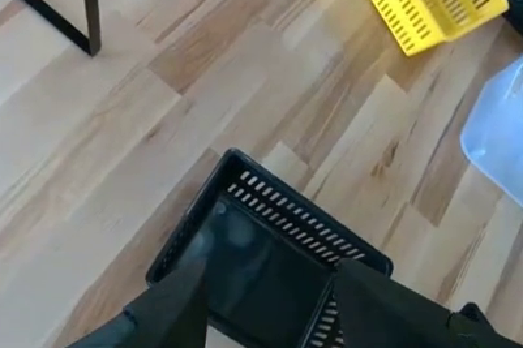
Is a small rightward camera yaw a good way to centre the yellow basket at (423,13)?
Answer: yes
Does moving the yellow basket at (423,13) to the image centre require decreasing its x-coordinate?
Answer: yes
